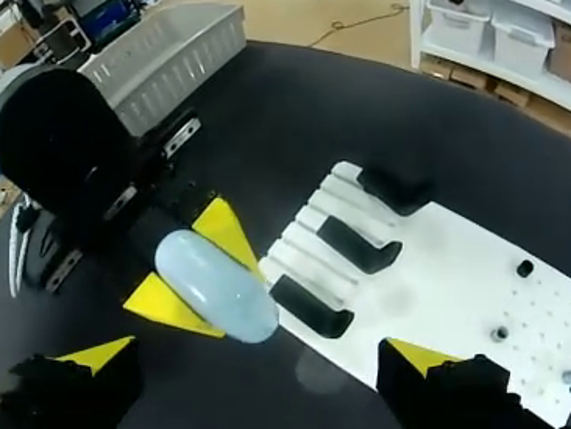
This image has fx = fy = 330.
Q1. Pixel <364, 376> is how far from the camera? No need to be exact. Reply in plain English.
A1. 21 centimetres or so.

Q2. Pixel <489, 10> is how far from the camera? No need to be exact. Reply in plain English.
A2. 109 centimetres or so.

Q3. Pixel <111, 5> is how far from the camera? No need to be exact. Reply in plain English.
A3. 268 centimetres or so.

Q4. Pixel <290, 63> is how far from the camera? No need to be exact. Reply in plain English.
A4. 44 centimetres or so.

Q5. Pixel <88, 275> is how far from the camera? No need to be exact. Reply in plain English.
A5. 32 centimetres or so.

